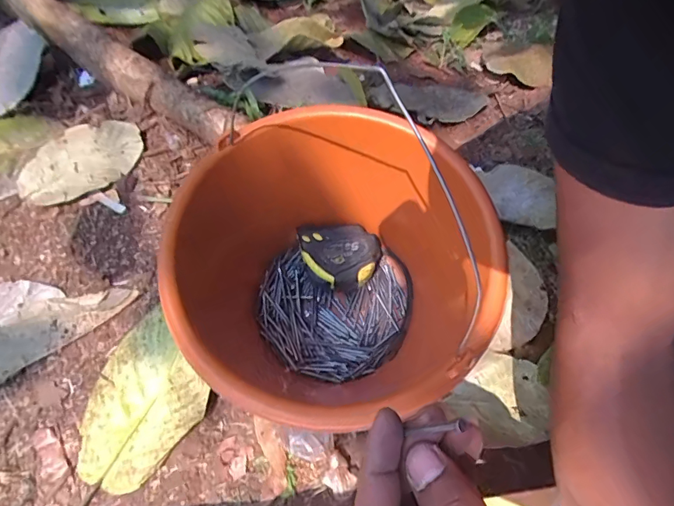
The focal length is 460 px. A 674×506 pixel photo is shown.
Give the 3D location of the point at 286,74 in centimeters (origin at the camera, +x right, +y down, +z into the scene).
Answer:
(-7.1, -25.0, 64.9)

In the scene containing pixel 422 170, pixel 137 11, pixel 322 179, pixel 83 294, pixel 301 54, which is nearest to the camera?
pixel 422 170

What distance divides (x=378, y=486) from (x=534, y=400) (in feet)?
1.022

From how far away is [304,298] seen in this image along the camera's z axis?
0.479 meters

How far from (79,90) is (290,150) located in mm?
393

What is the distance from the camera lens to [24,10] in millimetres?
667

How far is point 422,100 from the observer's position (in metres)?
0.670

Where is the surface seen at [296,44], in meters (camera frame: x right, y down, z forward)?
(-0.061, -0.315, 0.697)

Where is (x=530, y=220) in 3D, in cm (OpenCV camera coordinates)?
(21.9, -3.7, 52.4)

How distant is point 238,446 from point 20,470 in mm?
199

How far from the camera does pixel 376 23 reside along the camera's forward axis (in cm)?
75.0

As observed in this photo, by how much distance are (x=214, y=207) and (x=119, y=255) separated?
181 millimetres

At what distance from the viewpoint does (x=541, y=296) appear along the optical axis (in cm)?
47.0

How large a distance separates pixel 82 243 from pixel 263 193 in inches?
9.77

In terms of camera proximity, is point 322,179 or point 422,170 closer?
point 422,170

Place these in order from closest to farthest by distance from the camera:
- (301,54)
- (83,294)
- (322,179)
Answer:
(322,179)
(83,294)
(301,54)

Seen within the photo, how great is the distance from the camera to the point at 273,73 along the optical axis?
645mm

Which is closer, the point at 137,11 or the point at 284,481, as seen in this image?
the point at 284,481

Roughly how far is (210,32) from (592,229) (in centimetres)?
64.9

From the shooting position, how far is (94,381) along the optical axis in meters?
0.464

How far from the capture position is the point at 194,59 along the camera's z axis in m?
0.692

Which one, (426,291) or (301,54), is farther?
(301,54)

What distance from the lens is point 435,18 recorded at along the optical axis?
82.6cm
